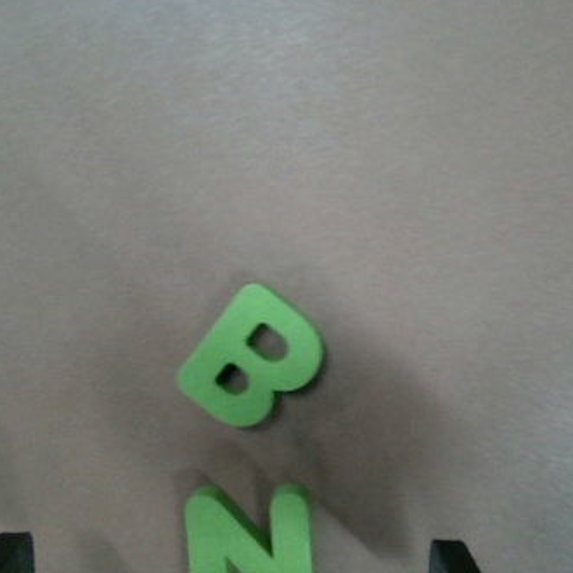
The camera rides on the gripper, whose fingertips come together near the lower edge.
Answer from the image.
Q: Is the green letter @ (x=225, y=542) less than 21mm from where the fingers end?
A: yes
